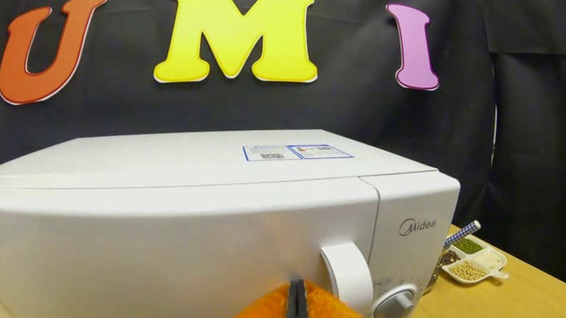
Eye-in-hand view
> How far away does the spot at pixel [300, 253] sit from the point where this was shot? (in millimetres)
122 millimetres.
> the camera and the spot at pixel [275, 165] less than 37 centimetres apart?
Yes.
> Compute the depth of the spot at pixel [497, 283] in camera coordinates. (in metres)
0.280 metres.
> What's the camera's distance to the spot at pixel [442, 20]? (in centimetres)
57.9 centimetres.
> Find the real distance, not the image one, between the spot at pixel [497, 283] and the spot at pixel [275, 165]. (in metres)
0.443 metres.
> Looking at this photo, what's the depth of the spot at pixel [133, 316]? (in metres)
0.110 metres.
